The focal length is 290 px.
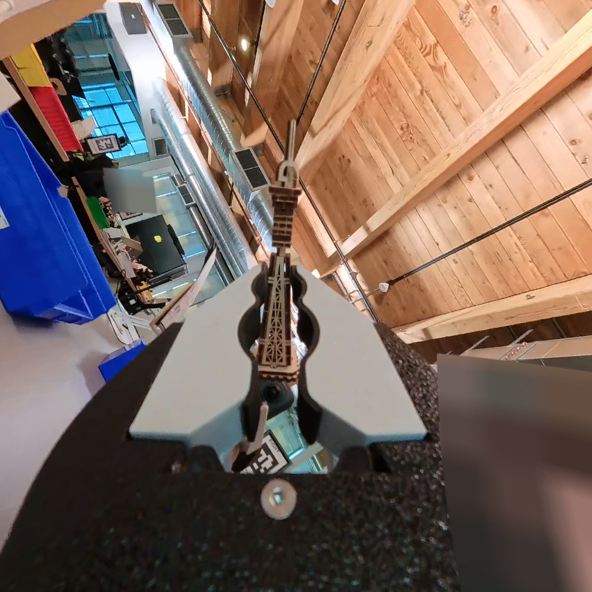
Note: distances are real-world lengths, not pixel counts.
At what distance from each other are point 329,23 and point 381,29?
930mm

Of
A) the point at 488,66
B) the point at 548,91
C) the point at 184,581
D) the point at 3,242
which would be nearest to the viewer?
the point at 184,581

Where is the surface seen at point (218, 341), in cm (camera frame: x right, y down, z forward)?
(-2.4, 1.4, 8.7)

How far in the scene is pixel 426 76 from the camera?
2.464 meters

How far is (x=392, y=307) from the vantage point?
393.2 cm

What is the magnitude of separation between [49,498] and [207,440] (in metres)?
0.029

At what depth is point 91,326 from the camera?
2.511 feet

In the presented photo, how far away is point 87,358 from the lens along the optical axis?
0.616 m

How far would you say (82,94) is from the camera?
145.11 inches

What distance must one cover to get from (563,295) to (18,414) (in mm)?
2603

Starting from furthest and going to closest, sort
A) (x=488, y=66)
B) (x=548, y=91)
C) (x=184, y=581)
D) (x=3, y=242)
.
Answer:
(x=488, y=66), (x=548, y=91), (x=3, y=242), (x=184, y=581)

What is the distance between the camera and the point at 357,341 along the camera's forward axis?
0.090 metres

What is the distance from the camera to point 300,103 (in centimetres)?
383.4

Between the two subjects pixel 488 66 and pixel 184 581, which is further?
pixel 488 66

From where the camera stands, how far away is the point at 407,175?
2962mm

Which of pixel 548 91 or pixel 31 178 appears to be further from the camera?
pixel 548 91

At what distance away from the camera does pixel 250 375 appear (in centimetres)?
7.7

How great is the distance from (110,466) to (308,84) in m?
4.373

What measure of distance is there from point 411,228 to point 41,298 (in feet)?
10.866

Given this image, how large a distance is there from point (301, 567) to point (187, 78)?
18.801 feet

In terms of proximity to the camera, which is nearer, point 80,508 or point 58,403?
point 80,508

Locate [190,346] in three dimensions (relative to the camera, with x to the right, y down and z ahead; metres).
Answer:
(-0.032, 0.015, 0.085)

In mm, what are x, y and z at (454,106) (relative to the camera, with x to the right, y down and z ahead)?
(1224, -1476, 2376)
